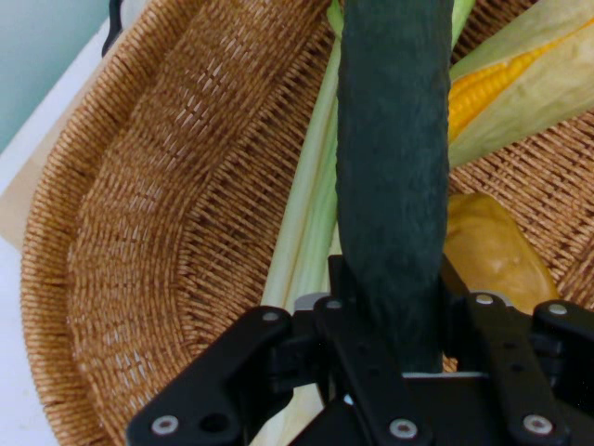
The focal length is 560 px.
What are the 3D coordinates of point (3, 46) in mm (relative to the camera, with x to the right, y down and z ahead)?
(-185, -110, 356)

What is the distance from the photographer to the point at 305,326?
14.8 cm

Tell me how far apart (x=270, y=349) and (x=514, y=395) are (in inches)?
2.23

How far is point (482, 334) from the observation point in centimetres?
12.7

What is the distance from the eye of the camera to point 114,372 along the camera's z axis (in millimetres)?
262

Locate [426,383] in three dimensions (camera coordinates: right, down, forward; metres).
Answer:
(0.027, 0.034, 0.118)

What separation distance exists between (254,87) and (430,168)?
149 mm

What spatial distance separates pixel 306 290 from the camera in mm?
253

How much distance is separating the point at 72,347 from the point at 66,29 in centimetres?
20.9

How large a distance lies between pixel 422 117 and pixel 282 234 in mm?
128

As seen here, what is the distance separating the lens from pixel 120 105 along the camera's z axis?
252mm

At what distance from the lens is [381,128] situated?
15.7cm

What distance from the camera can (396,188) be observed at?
158 mm

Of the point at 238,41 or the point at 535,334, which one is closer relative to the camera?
the point at 535,334

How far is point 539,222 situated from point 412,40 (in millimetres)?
160

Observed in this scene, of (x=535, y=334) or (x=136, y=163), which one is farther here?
(x=136, y=163)

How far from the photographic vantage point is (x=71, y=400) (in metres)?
0.243

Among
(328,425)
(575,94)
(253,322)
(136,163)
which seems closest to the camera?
(328,425)

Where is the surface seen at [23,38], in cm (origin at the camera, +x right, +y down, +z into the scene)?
(-17.2, -11.6, 35.6)

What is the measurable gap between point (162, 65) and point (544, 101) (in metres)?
0.166

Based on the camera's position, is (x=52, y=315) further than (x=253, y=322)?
Yes

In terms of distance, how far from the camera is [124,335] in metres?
0.270

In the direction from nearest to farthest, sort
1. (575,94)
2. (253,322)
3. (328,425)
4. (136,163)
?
1. (328,425)
2. (253,322)
3. (575,94)
4. (136,163)
